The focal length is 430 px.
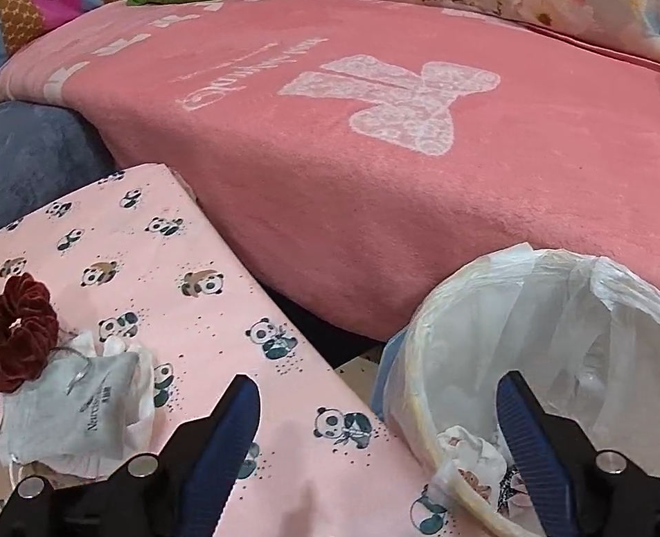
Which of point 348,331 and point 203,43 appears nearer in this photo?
point 348,331

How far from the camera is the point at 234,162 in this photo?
17.47 inches

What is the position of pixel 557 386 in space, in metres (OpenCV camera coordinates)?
(0.230, 0.122, 0.381)

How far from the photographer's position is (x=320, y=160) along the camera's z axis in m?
0.391

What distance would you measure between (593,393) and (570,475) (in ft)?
1.162

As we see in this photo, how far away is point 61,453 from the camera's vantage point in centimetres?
18.0

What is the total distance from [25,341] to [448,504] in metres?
0.258

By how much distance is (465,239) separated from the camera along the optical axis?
0.358 metres

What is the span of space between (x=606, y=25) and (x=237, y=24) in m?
0.739

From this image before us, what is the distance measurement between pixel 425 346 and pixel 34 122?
2.398 ft

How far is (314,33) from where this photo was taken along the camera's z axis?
0.644 m

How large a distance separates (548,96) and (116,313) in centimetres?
56.0

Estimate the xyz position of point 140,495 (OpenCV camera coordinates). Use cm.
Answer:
(-3.7, 4.2, 6.7)

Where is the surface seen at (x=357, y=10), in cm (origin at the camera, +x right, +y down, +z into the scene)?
(4.2, -53.7, 77.2)

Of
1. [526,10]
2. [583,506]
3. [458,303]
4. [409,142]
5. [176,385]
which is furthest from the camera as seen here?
[526,10]

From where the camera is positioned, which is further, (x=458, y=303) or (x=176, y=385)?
(x=458, y=303)

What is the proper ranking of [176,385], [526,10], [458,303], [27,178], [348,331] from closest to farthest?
[176,385]
[458,303]
[348,331]
[27,178]
[526,10]

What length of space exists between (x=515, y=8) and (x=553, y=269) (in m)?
0.731

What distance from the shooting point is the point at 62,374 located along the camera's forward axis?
0.219 m

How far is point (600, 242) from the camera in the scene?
0.302 m

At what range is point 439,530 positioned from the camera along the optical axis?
0.637ft

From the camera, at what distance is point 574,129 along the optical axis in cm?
42.5

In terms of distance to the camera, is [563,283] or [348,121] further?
[348,121]
